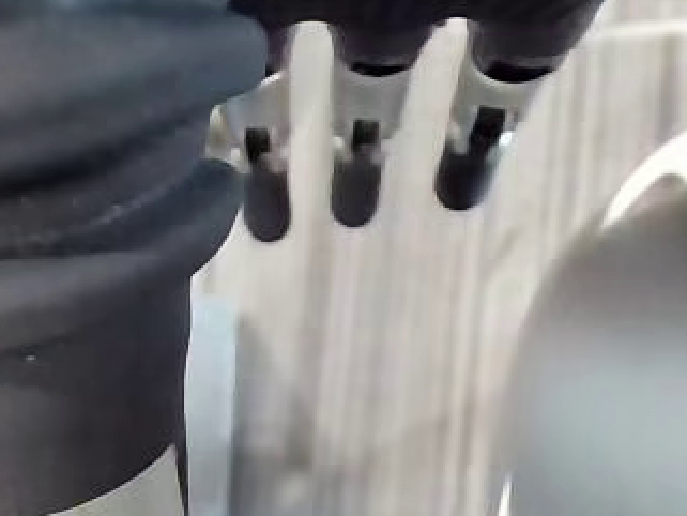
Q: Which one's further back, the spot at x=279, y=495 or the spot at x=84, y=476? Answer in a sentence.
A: Seen from the camera, of the spot at x=279, y=495 and the spot at x=84, y=476 the further one is the spot at x=279, y=495.
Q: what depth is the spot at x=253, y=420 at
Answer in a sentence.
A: Relative to the camera, the spot at x=253, y=420 sits at a depth of 56.4 centimetres.
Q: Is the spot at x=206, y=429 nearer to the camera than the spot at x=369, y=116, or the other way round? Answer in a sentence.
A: Depth-wise, of the spot at x=369, y=116 and the spot at x=206, y=429, the nearer is the spot at x=369, y=116.
